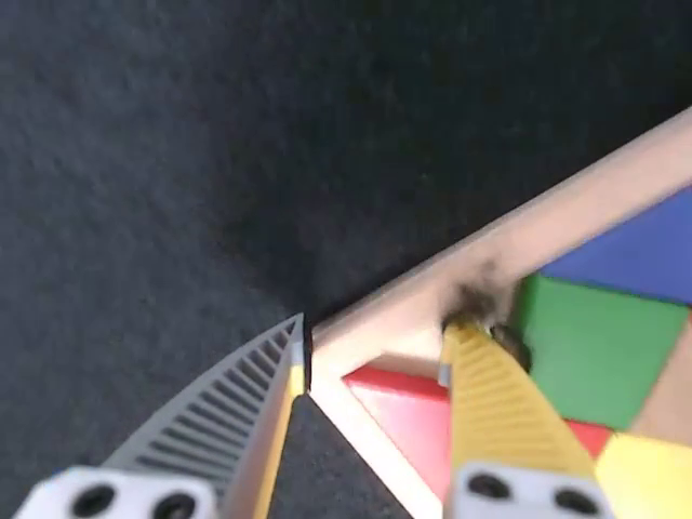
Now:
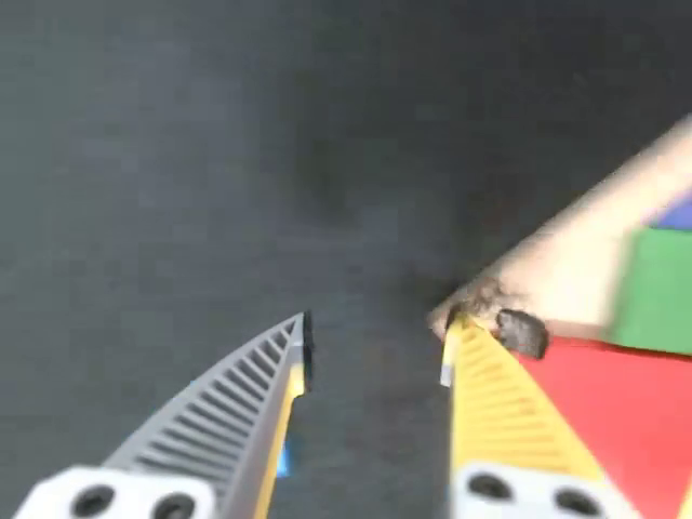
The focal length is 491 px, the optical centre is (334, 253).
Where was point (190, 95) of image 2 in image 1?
out of view
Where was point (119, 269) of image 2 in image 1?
out of view
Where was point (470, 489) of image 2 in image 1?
on the gripper
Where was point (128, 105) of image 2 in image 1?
out of view
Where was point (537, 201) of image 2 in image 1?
[313, 302]
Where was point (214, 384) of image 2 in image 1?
on the gripper
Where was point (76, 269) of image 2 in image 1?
out of view
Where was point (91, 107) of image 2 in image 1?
out of view
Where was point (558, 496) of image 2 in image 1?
on the gripper
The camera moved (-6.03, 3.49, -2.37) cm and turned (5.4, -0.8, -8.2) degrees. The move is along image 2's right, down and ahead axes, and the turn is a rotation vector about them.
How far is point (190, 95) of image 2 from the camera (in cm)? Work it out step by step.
In image 1: out of view, so can't triangulate
Depth ≈ 13.3 cm
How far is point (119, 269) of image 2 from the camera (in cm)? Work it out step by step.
In image 1: out of view, so can't triangulate
Depth ≈ 15.6 cm
